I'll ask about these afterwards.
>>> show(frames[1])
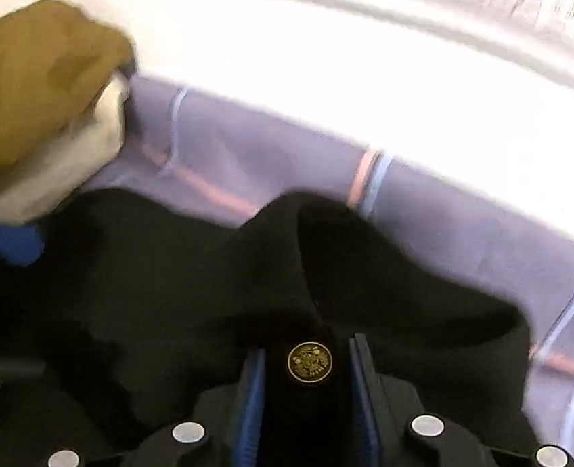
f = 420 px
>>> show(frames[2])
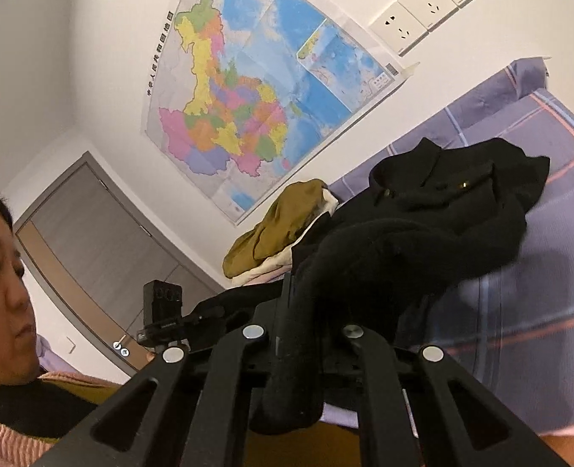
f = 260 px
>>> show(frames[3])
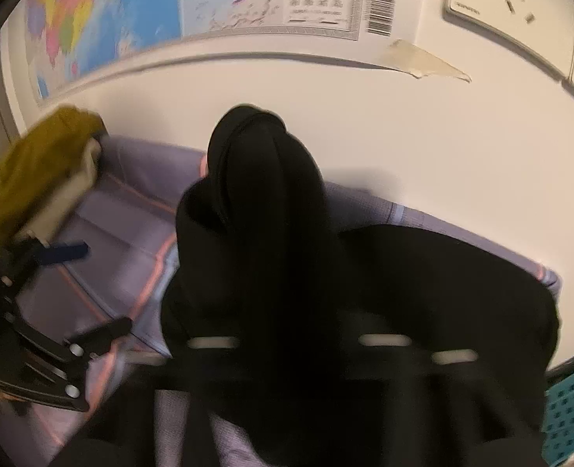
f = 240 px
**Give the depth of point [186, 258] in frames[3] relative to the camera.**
146 mm

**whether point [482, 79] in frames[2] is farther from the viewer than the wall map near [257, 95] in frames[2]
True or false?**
false

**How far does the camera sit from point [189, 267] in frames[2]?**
1782 mm

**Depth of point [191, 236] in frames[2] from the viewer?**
1611 mm

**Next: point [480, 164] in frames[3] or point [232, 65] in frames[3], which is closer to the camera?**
point [480, 164] in frames[3]

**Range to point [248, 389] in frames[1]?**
96 mm

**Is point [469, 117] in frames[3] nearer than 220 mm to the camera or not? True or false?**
true

